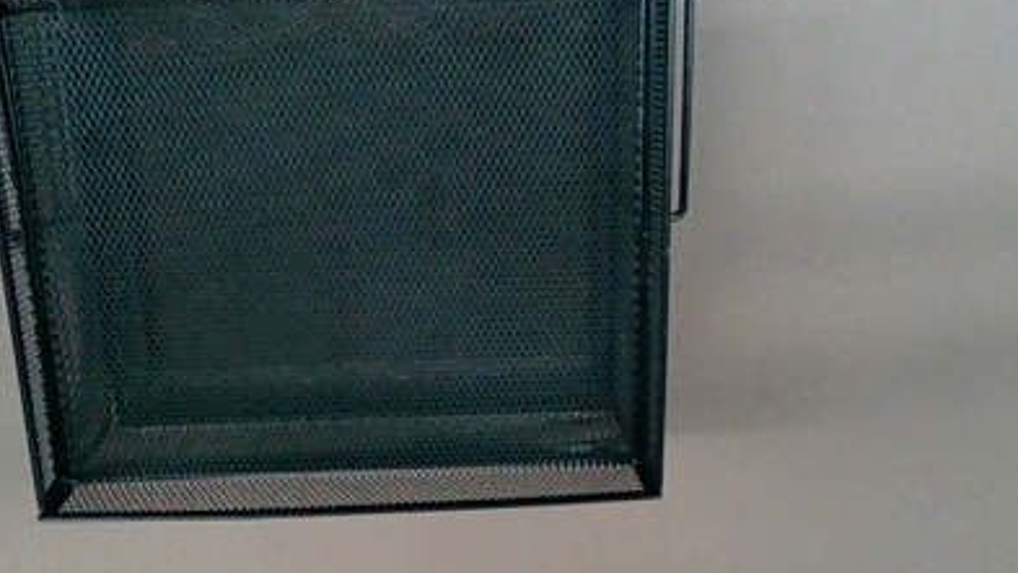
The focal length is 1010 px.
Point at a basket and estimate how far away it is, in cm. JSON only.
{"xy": [335, 229], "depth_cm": 50.0}
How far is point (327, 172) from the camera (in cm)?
48.8
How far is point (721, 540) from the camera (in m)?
0.570
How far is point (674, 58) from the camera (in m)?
0.366
